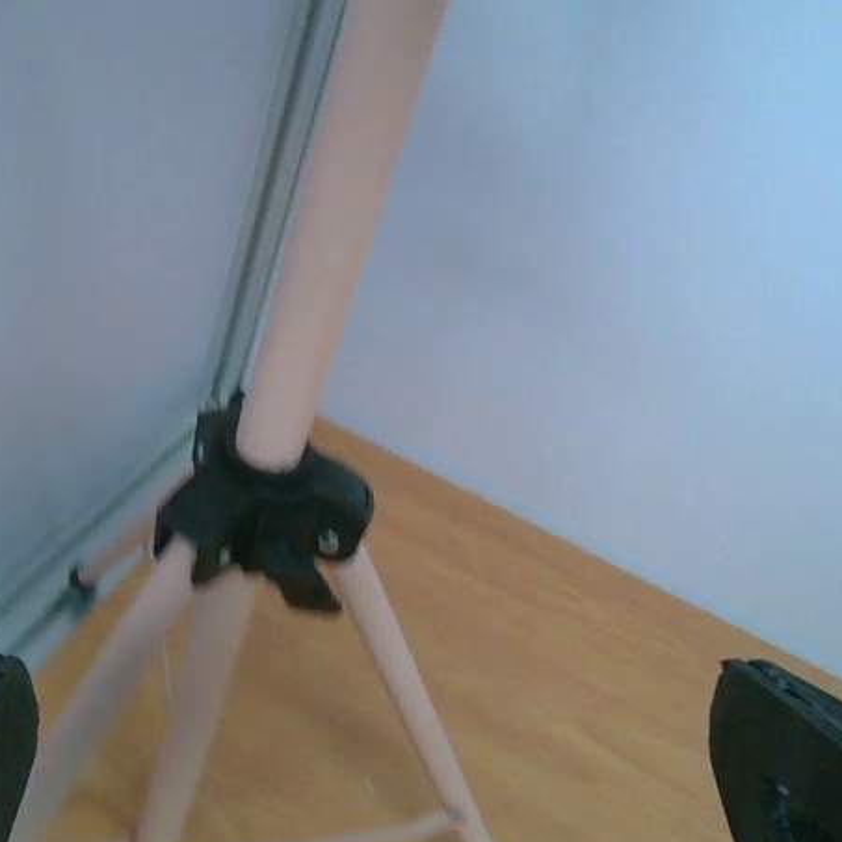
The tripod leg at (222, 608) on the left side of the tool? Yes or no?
Yes
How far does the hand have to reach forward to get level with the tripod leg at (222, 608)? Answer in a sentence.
The tripod leg at (222, 608) lies ahead of the gripper tips, along the gripper axis, by 4.1in.
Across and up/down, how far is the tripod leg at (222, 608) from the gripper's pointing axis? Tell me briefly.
The gripper should go 1.8in to the left and 2.8in down.
